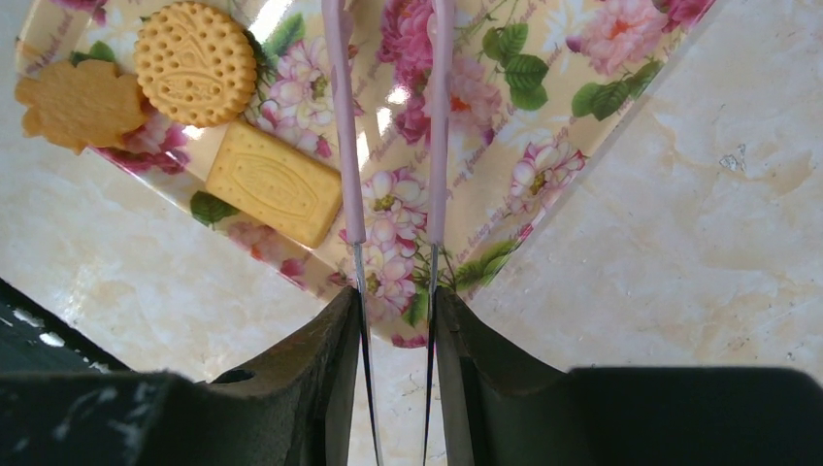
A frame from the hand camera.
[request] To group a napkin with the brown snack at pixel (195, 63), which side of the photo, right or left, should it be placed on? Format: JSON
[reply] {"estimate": "left"}
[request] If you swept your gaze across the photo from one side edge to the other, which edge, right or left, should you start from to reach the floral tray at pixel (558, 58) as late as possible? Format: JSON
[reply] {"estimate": "left"}
